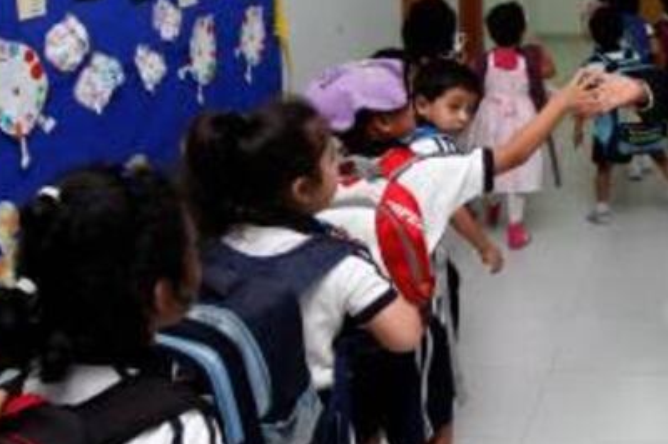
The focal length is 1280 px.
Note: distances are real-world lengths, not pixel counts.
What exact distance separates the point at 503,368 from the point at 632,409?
0.48 m

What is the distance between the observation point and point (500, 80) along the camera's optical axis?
5.23 meters

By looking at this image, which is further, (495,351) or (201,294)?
(495,351)

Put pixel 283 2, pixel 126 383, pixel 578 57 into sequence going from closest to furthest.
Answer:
pixel 126 383 → pixel 283 2 → pixel 578 57

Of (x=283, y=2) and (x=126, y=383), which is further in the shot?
(x=283, y=2)

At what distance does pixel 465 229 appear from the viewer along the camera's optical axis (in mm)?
3048

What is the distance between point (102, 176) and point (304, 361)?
0.59 metres

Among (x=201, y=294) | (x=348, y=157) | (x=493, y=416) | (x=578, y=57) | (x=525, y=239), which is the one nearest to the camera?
(x=201, y=294)

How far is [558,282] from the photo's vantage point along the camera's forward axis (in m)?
4.56

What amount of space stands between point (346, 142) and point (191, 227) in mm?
1539

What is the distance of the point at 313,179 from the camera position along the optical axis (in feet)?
6.20

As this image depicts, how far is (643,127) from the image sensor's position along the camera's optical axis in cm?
540

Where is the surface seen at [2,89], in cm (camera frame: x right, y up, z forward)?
(-64, 26, 253)

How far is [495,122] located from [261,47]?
1.46 meters

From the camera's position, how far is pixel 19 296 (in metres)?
1.27

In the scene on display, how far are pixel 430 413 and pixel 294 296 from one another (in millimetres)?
712

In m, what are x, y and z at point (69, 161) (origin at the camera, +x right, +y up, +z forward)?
(-0.57, 0.13, 2.84)

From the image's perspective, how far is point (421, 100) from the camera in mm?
2933

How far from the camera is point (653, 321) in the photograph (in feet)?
13.3

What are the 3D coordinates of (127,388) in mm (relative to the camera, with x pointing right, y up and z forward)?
(-196, -159, 1256)

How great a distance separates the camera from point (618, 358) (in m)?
3.73

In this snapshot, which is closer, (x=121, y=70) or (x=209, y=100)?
(x=121, y=70)

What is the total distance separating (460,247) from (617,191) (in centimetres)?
136
